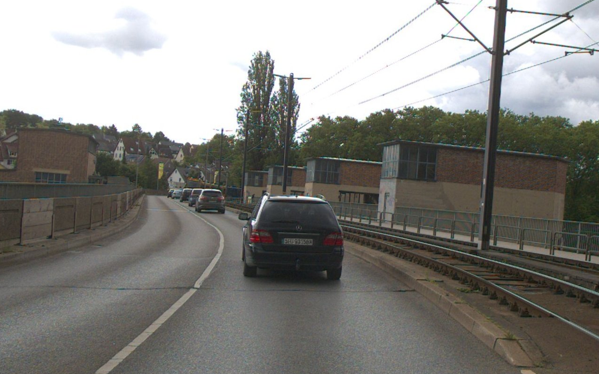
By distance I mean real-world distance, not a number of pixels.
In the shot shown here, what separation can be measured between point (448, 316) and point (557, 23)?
46.7ft

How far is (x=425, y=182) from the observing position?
172 ft

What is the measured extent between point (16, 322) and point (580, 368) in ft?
19.9

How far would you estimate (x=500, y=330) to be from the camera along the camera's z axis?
317 inches

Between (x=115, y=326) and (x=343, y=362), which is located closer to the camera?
(x=343, y=362)

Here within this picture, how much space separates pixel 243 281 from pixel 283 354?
548cm

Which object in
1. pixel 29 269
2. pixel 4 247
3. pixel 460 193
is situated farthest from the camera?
pixel 460 193

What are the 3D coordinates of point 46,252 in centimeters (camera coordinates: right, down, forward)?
(-516, 128, 1568)

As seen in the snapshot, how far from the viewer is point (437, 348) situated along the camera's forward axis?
7.81 m

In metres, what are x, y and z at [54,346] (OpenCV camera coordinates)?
(-2.32, 1.44, 7.25)

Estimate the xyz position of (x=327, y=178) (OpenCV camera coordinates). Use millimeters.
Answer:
(2939, -826, 79055)

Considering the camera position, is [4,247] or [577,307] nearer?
[577,307]

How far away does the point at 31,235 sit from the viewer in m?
16.2

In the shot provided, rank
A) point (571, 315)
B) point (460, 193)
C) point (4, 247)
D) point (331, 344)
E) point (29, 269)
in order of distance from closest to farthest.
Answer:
point (331, 344) < point (571, 315) < point (29, 269) < point (4, 247) < point (460, 193)

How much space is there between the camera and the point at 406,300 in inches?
436

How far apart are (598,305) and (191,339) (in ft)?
22.1

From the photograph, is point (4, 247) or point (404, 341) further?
point (4, 247)

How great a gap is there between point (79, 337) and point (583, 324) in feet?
18.6

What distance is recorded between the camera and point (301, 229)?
12500mm

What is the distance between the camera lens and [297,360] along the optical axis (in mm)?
6980

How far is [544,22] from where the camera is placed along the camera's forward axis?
75.3 ft

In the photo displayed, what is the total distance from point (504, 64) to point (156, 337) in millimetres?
15822

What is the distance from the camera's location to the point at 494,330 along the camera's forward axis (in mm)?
8079
